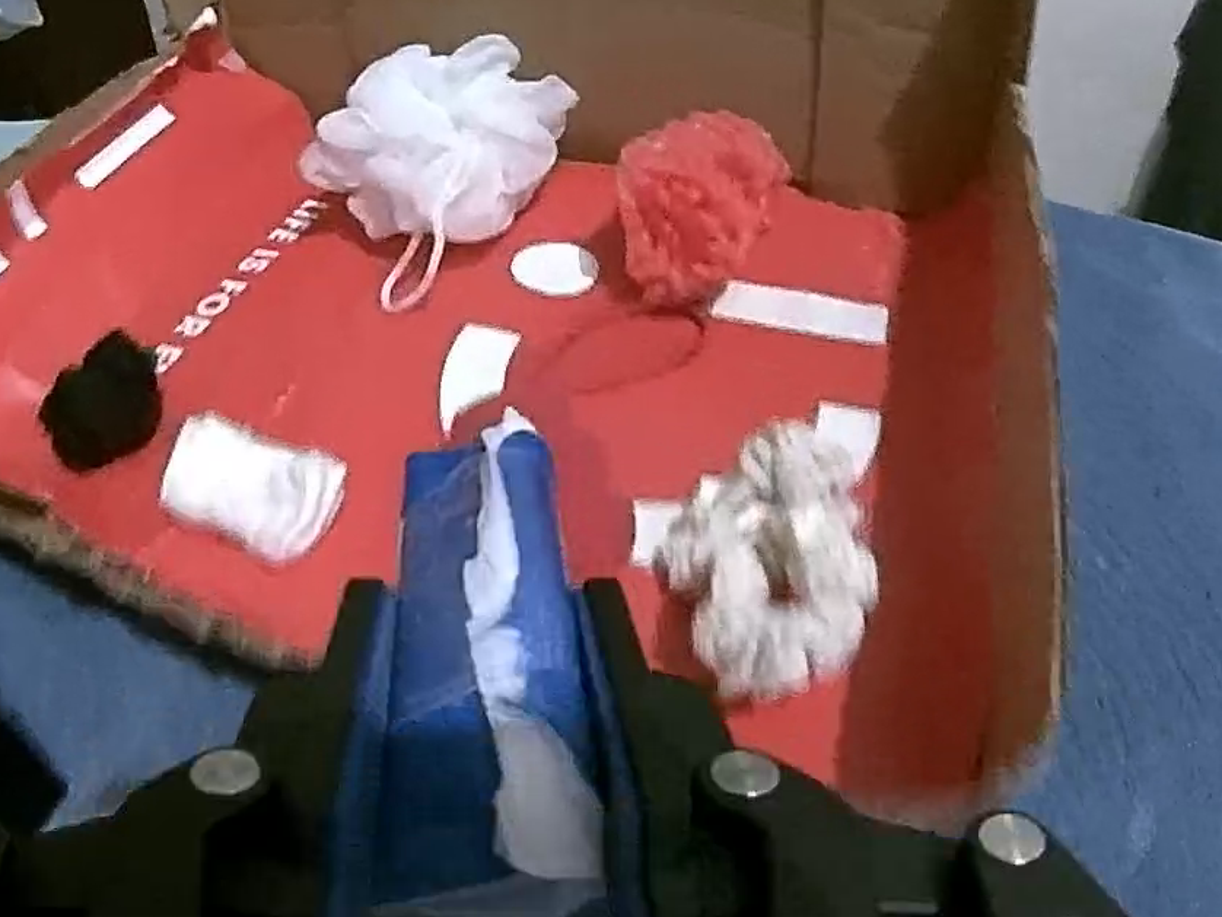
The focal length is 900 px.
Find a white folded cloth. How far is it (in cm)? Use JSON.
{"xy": [253, 492], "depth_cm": 22.9}
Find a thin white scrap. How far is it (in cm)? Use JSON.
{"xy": [530, 769], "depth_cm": 9.0}
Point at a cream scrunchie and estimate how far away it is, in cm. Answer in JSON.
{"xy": [770, 557], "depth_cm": 18.2}
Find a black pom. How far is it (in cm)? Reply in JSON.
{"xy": [107, 397], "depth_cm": 25.9}
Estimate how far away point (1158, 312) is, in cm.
27.1
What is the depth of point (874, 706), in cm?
17.9
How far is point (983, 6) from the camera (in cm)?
25.7
